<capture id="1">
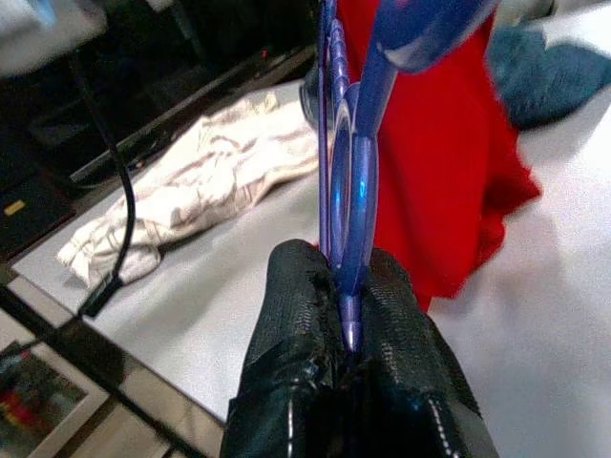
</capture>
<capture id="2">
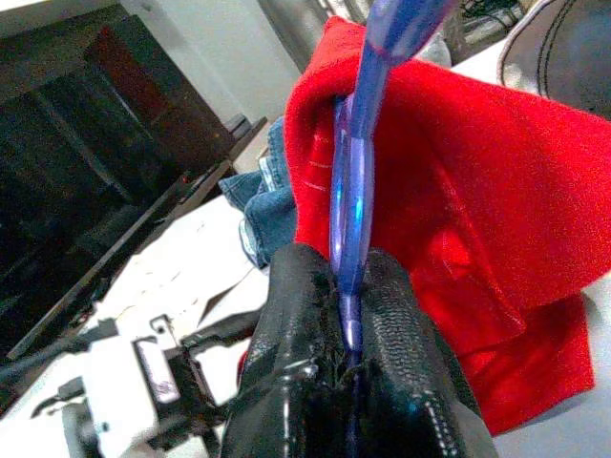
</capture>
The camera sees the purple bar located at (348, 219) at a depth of 3 inches.
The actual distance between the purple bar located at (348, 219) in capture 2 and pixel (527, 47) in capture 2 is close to 8 inches.
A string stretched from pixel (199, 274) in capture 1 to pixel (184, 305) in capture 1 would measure 2 inches.
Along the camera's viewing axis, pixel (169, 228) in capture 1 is 18 inches out.
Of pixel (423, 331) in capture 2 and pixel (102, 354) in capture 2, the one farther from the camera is pixel (102, 354) in capture 2.
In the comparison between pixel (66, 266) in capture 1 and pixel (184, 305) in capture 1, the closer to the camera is pixel (184, 305) in capture 1.
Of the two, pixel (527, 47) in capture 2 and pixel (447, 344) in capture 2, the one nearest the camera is pixel (447, 344) in capture 2.
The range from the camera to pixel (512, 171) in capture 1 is 10 inches.
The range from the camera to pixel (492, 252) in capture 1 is 10 inches.
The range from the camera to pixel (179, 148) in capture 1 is 29 inches.
